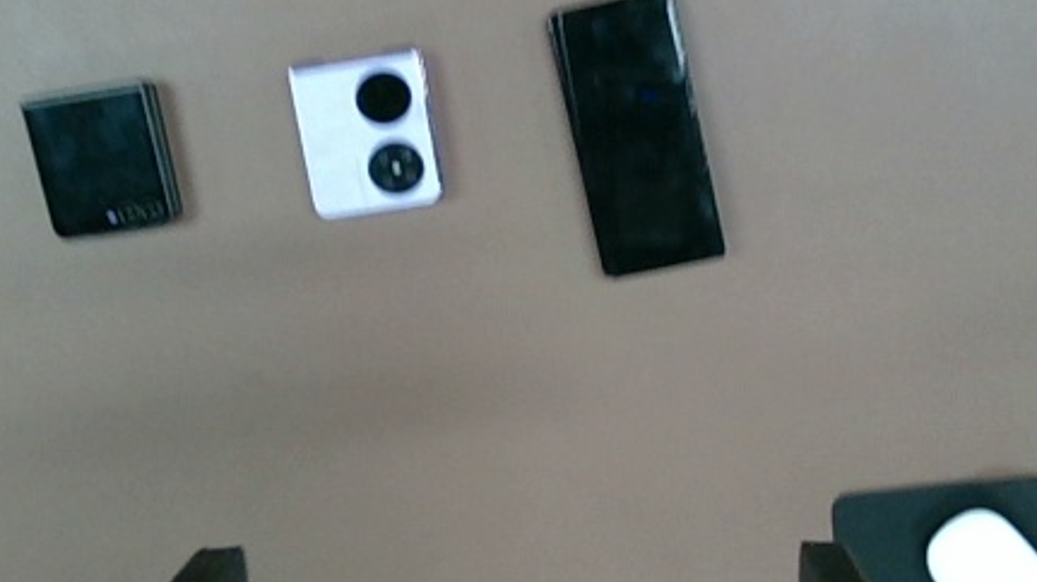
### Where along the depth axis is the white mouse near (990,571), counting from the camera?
Its depth is about 21.5 in.

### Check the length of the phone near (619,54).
About 6.0 in.

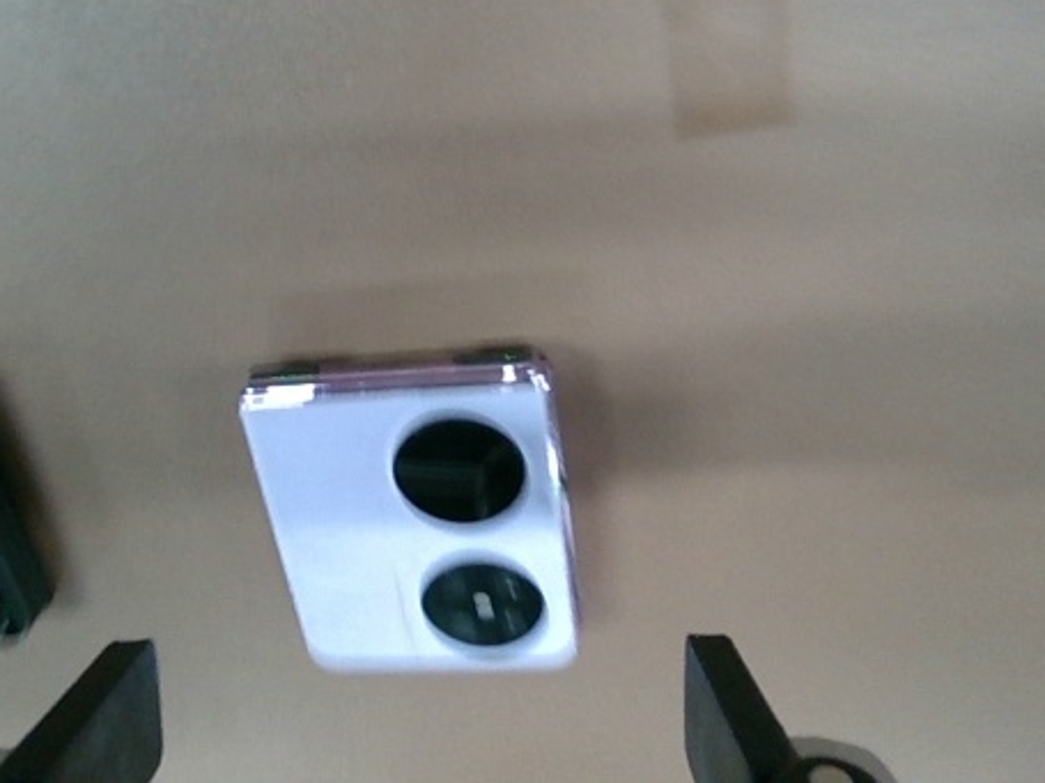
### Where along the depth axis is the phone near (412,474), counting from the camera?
Its depth is about 8.1 in.

